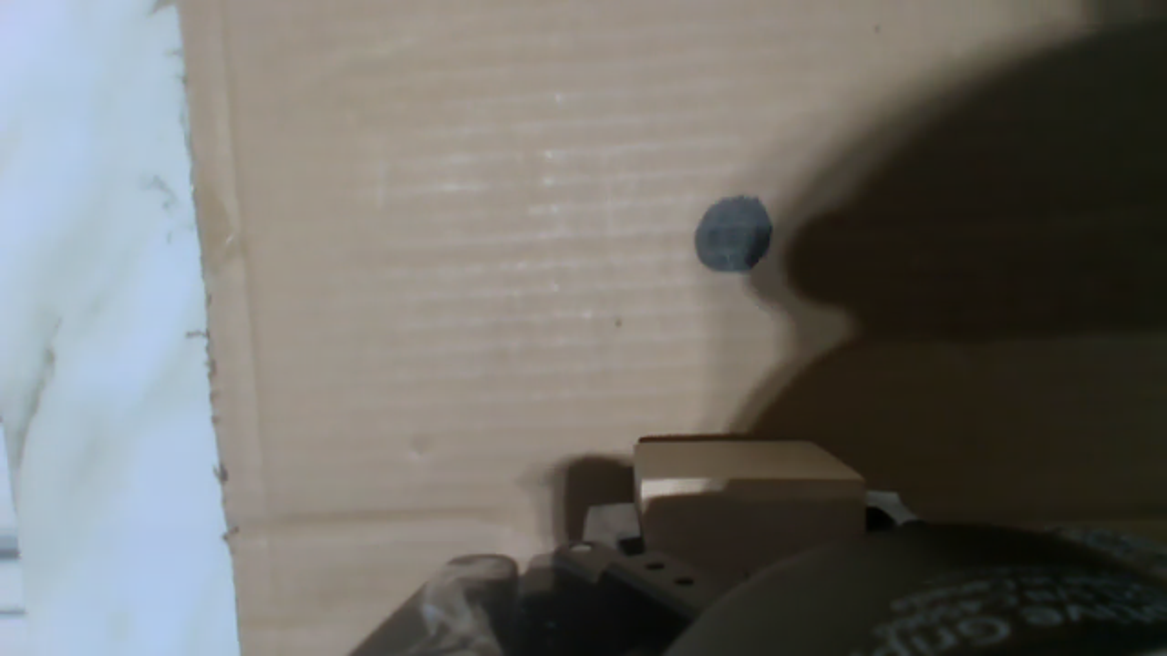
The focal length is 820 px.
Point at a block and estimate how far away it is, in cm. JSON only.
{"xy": [746, 492], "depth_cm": 16.5}
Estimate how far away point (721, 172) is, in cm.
23.5
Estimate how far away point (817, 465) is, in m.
0.178
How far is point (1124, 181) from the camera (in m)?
0.228
